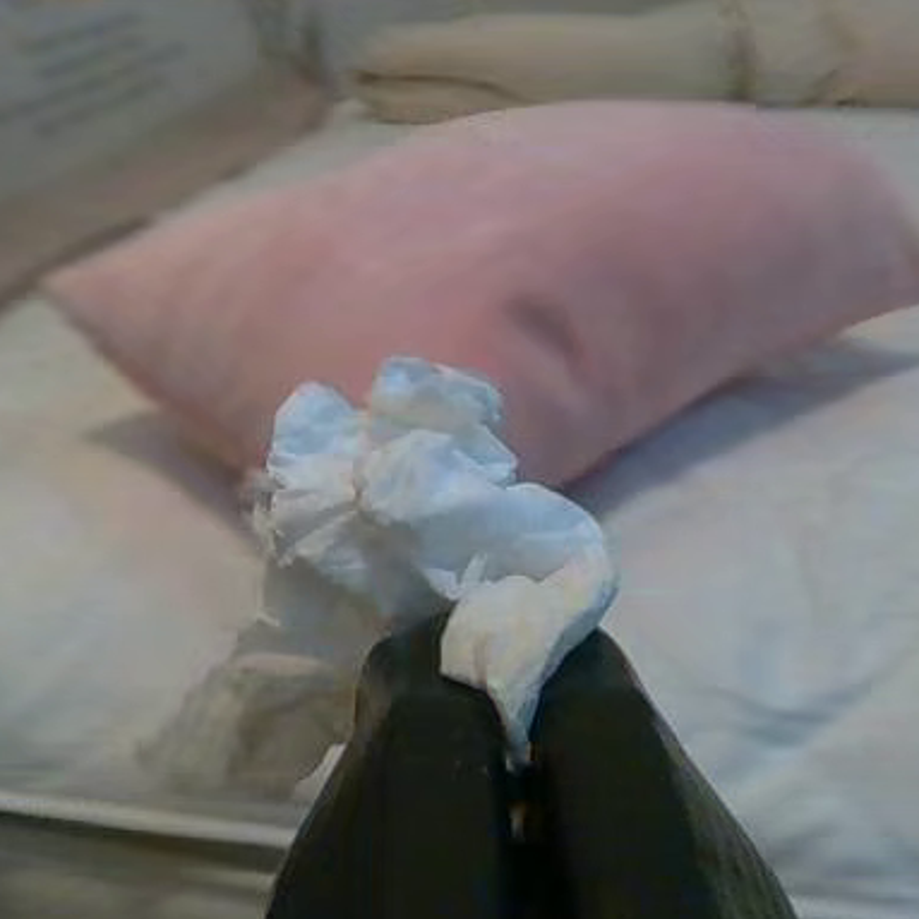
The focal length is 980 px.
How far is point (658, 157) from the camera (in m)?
0.43
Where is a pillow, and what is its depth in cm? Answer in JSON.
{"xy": [605, 257], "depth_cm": 40.2}
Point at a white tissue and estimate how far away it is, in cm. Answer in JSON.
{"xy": [397, 497], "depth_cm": 9.4}
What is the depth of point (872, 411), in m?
0.52
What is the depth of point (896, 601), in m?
0.40
